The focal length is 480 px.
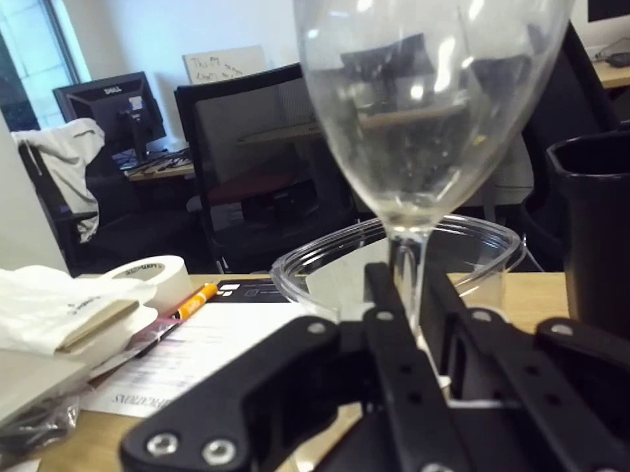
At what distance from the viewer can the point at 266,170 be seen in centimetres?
173.7

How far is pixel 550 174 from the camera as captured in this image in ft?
1.107

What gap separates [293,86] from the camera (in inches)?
60.17

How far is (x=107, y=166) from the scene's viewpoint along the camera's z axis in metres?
3.142

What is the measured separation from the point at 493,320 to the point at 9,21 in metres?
4.553

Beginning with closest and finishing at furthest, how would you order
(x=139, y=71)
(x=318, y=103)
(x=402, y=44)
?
(x=402, y=44) → (x=318, y=103) → (x=139, y=71)

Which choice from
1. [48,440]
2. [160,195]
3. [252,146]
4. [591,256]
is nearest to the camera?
[591,256]

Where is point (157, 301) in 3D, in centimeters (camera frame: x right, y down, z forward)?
(-21.5, 9.1, 66.4)

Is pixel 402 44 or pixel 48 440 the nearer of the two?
pixel 402 44

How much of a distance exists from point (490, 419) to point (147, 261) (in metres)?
0.733

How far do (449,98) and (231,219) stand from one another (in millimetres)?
1784

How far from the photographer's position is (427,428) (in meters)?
0.078

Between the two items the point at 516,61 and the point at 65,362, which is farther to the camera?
the point at 65,362

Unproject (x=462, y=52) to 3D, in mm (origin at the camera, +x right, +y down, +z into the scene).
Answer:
(37, -46, 121)

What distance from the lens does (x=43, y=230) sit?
34.12 inches

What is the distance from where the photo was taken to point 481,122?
0.427ft

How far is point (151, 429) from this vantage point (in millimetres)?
86

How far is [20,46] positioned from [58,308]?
4.104 metres

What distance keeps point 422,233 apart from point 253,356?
0.069 meters

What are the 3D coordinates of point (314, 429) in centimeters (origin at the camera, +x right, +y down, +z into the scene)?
(0.0, 4.8, 11.9)

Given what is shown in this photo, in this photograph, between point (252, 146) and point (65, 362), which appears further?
point (252, 146)

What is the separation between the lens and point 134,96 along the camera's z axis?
3.568 m

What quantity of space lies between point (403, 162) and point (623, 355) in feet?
0.234
